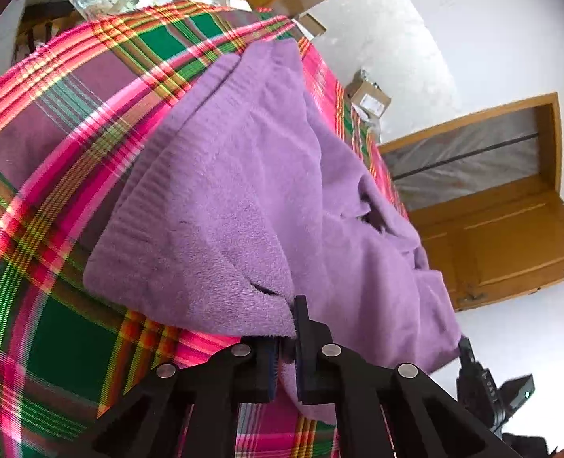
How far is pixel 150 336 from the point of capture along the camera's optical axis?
9.2 cm

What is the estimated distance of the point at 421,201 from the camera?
75.63 inches

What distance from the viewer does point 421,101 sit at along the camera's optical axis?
110.4 centimetres

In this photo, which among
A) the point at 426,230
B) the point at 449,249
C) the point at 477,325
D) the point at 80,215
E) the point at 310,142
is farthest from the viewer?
the point at 426,230

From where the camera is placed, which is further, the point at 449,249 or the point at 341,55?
the point at 449,249

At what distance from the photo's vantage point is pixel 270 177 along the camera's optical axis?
0.492 feet

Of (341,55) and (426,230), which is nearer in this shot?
(341,55)

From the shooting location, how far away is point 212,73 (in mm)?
152

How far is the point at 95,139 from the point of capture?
0.090 metres

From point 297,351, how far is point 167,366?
1.85 inches

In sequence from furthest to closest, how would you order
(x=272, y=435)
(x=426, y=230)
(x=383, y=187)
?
(x=426, y=230), (x=383, y=187), (x=272, y=435)

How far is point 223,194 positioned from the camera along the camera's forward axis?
113 mm

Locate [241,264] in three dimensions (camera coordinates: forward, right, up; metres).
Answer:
(0.100, -0.017, -0.015)

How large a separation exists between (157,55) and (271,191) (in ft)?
0.449

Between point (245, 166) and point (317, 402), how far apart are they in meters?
0.119

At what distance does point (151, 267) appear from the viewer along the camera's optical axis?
0.282 feet

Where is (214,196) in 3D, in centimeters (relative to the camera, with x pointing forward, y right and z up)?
(10.9, -3.1, 1.5)

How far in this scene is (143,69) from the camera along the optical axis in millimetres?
117

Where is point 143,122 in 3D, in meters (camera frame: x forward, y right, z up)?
(0.115, -0.080, 0.062)

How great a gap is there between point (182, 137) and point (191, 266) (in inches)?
2.68

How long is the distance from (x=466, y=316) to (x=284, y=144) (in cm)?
158.2

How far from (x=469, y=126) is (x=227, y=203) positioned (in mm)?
1958
